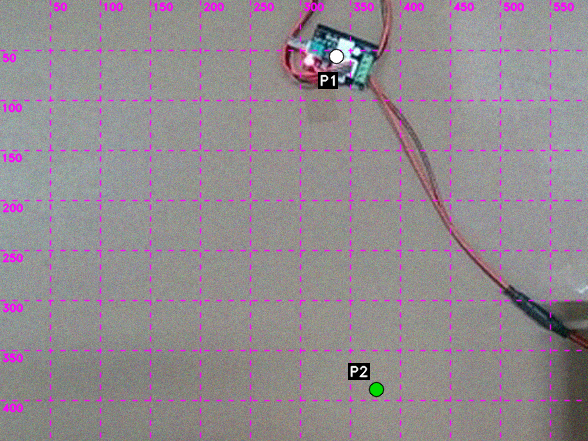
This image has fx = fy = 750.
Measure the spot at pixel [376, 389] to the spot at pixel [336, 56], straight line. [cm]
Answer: 25.5cm.
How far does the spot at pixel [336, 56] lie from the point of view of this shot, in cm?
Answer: 56.8cm.
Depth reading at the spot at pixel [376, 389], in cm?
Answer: 57.8cm.
